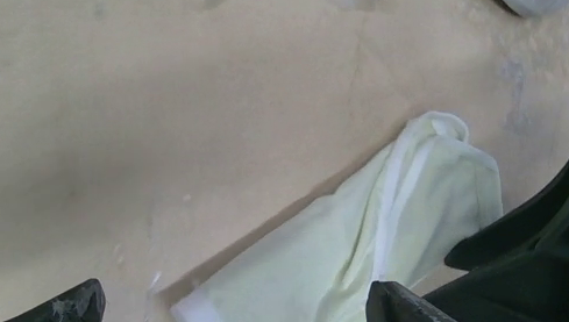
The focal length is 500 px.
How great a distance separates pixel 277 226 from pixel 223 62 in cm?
9.1

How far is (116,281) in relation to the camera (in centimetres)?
22.8

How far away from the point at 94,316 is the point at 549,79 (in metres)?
0.39

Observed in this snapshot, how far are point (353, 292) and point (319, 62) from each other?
13.7 centimetres

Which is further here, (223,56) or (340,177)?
(340,177)

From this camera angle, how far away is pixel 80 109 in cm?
22.2

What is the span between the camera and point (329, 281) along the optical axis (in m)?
0.29

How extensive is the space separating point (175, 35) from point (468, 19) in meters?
0.21

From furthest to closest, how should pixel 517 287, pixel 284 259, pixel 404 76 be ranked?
1. pixel 404 76
2. pixel 284 259
3. pixel 517 287

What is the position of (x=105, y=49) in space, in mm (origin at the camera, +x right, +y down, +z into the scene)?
(-81, -50, 228)

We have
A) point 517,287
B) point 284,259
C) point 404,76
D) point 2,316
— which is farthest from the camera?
point 404,76

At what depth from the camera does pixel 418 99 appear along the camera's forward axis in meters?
0.33

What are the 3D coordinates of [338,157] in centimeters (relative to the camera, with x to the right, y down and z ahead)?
(3.1, -0.2, 29.6)

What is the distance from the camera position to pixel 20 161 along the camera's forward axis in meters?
0.21

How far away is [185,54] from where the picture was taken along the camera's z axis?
0.815 feet

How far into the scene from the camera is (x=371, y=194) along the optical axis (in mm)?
309

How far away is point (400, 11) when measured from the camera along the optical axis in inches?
12.66

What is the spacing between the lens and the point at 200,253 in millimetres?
250

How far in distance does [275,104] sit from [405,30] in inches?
4.25

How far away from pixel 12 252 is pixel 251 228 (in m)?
0.12

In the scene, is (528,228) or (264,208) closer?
(264,208)

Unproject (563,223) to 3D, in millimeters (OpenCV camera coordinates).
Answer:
(124, 28, 223)

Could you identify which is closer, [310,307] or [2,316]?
[2,316]
